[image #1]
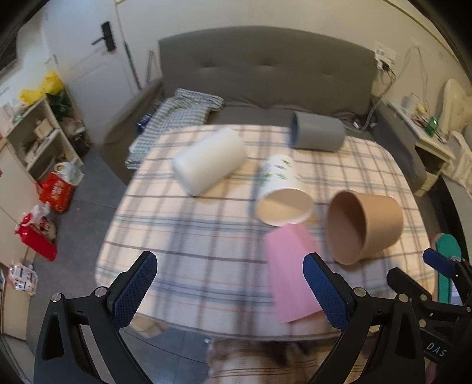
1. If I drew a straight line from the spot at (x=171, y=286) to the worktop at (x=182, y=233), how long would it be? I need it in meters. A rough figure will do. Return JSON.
{"result_m": 0.08}
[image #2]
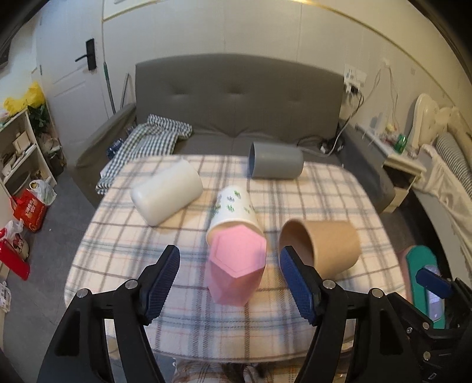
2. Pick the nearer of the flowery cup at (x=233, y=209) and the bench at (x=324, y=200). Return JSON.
{"result": "flowery cup"}
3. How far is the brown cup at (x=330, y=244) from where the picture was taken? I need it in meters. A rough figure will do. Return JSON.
{"result_m": 0.17}
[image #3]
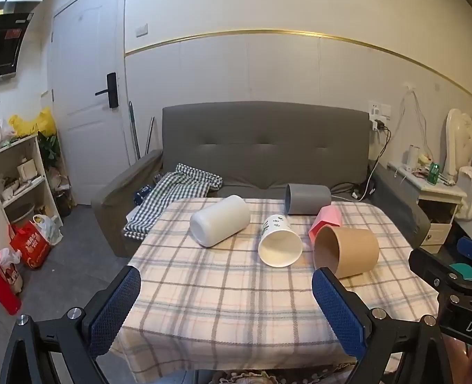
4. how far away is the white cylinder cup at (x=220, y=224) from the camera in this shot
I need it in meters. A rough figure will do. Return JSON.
{"result_m": 0.38}
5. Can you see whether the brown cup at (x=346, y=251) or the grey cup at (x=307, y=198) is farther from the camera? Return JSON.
{"result": "grey cup"}
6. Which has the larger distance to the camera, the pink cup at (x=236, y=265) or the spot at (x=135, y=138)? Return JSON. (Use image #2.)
{"result": "spot at (x=135, y=138)"}
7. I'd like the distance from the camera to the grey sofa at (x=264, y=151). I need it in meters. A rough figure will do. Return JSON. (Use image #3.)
{"result_m": 1.08}
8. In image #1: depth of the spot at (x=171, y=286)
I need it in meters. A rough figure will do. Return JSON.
{"result_m": 0.20}
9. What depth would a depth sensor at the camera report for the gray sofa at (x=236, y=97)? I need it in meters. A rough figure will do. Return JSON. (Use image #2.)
{"result_m": 0.81}
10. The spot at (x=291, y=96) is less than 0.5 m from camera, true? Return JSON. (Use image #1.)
{"result": false}
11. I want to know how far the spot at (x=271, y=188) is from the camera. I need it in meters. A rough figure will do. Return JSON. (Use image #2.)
{"result_m": 0.35}
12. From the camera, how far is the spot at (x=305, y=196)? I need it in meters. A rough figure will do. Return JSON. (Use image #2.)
{"result_m": 0.34}
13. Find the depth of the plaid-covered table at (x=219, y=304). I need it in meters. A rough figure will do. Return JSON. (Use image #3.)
{"result_m": 0.27}
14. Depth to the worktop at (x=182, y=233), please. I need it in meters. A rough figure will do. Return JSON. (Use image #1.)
{"result_m": 0.24}
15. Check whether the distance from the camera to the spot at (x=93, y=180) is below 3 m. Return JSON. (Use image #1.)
{"result": true}
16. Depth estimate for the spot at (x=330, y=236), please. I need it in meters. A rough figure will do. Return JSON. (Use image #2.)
{"result_m": 0.18}
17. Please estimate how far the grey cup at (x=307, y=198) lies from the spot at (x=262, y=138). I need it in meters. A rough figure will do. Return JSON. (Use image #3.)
{"result_m": 0.67}
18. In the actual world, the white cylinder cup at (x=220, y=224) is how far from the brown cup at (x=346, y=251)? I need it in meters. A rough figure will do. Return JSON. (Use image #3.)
{"result_m": 0.22}
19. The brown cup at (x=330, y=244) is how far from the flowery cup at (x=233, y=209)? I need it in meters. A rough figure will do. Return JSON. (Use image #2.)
{"result_m": 0.12}
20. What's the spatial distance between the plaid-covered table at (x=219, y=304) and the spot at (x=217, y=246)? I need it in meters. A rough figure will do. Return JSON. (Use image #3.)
{"result_m": 0.13}
